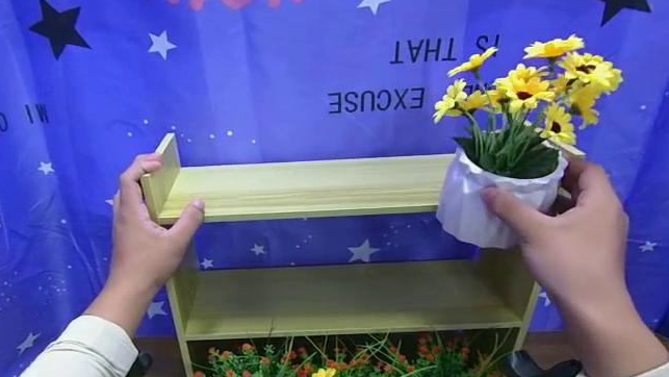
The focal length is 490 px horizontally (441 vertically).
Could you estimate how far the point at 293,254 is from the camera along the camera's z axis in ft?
2.297

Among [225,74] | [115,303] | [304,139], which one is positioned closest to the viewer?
[115,303]

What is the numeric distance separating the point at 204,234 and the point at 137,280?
244 millimetres

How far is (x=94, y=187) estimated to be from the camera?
63.4 cm

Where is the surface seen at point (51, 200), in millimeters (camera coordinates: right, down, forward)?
(-402, 15, 653)

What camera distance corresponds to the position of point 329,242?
0.696 metres

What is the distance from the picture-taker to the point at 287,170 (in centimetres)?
55.8

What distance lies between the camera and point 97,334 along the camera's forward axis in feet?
1.146

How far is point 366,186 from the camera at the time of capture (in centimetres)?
51.3

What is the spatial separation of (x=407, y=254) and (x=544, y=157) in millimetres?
333

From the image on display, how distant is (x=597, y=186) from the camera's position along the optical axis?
0.394 meters

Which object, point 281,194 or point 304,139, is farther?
point 304,139

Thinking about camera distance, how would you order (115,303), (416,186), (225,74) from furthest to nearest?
1. (225,74)
2. (416,186)
3. (115,303)

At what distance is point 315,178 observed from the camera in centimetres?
53.6

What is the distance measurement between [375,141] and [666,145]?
1.191 feet

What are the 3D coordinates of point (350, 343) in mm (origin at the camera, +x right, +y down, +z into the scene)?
(20, 211, 585)

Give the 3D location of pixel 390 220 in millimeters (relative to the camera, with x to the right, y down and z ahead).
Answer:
(77, 50, 695)

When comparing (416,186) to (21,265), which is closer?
(416,186)

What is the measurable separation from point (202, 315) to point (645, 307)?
688mm

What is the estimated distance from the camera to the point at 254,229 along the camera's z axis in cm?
67.5

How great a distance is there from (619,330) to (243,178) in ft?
1.244

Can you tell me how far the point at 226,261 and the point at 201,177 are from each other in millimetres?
190
